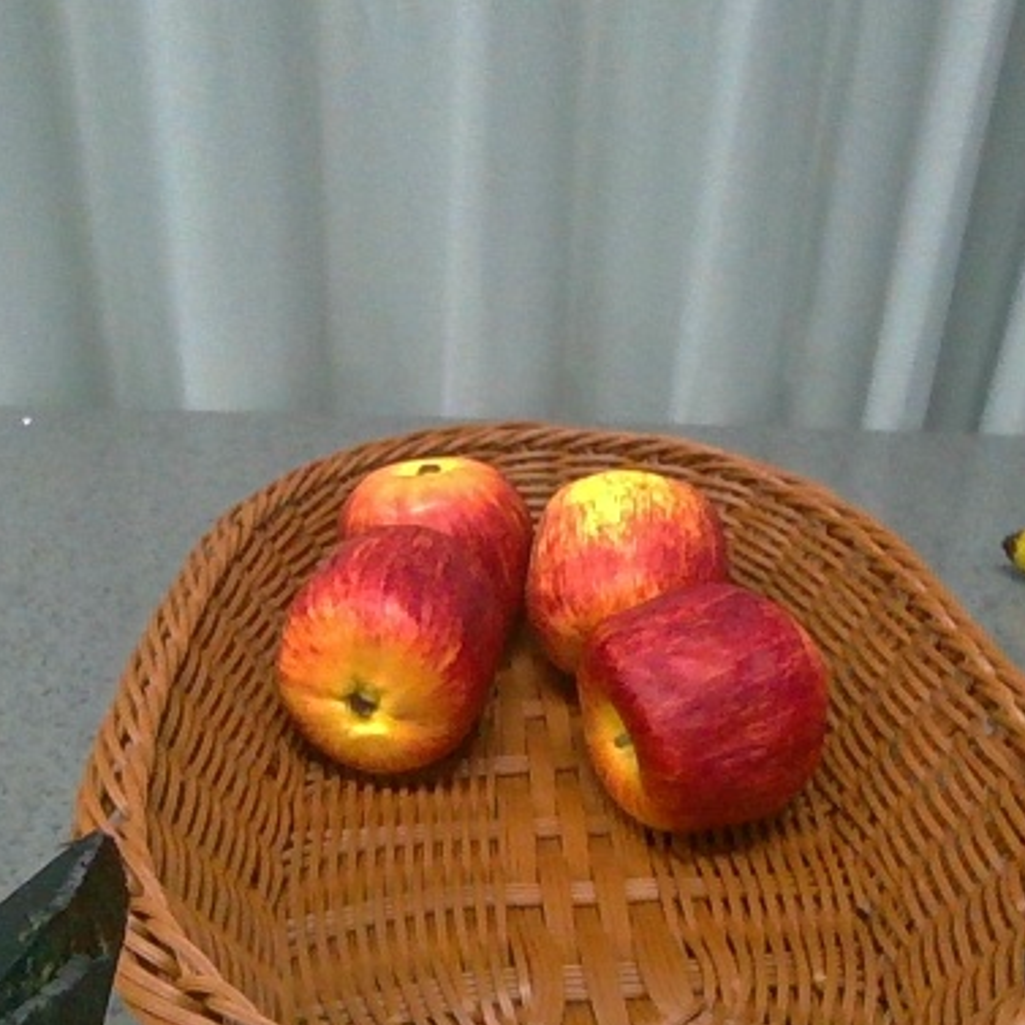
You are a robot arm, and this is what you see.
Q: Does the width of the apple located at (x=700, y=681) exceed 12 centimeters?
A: Nope.
